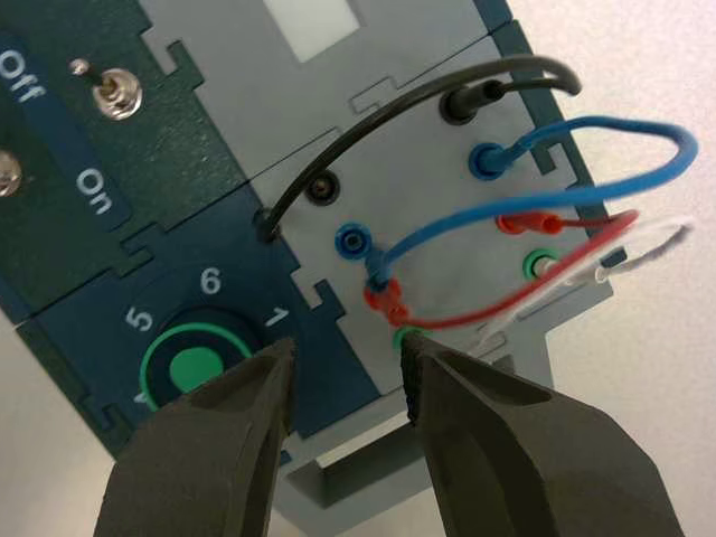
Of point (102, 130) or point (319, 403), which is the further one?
point (319, 403)

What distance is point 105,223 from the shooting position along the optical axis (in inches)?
6.72

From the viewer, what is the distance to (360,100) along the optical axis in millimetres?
170

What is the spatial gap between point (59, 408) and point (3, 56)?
0.21m

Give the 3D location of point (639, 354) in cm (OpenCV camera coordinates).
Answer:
(16.9, 5.2, 29.9)

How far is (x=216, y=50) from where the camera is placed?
162mm

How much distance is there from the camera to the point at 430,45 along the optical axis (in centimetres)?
16.8

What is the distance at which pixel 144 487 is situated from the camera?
0.218ft

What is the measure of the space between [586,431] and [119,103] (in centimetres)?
16.9

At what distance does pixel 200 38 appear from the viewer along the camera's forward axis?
16.1 cm

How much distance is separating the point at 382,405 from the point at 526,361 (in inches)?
2.38

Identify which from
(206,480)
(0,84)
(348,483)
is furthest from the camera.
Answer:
(348,483)

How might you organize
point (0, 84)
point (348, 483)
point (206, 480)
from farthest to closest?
1. point (348, 483)
2. point (0, 84)
3. point (206, 480)

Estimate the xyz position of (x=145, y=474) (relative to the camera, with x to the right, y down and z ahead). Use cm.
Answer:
(-3.1, 3.0, 6.7)

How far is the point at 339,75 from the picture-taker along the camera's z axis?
0.550 feet

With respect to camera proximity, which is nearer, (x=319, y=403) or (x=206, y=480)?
(x=206, y=480)

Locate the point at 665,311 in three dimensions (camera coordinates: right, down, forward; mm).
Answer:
(181, 26, 294)

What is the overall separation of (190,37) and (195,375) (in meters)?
0.12

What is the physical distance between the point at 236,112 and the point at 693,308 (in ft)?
0.93

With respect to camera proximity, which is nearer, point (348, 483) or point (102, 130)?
point (102, 130)

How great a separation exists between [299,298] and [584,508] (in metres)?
0.12

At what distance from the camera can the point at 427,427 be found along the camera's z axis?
0.401ft

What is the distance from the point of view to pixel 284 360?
0.379ft
